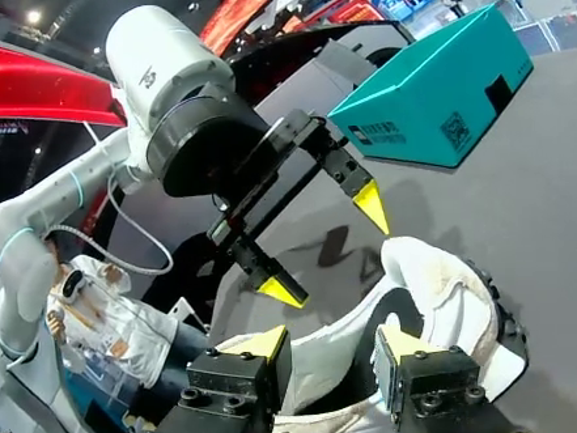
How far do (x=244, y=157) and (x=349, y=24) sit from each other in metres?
2.865

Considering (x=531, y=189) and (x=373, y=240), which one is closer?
(x=531, y=189)

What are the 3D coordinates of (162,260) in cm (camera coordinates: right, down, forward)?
(-127.4, 42.4, 256.7)

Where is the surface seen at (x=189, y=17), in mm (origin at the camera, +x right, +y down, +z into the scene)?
(-2414, -4381, 4743)

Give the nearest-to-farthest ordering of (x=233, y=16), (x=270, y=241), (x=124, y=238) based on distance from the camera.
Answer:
(x=270, y=241) → (x=124, y=238) → (x=233, y=16)

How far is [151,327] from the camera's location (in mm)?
1057

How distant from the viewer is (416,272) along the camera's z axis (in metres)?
0.122

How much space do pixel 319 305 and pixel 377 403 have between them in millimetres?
270

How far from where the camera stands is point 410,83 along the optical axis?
29.1cm

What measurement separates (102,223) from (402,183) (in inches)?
125.33

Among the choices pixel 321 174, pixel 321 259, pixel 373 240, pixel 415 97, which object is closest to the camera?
pixel 415 97

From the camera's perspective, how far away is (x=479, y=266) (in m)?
0.202

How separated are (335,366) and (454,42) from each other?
41.5 cm

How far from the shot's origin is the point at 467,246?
0.752 feet

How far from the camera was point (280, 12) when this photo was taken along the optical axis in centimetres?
515.6

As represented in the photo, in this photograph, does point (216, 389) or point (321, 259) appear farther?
point (321, 259)

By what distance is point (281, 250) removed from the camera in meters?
0.669

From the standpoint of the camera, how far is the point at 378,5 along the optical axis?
191.66 inches

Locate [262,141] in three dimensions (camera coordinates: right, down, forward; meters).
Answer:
(-0.020, -0.055, 0.199)

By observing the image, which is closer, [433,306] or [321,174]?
[433,306]

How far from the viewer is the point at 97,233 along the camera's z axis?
2621 mm

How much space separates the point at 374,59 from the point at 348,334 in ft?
9.257

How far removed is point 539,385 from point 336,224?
448mm
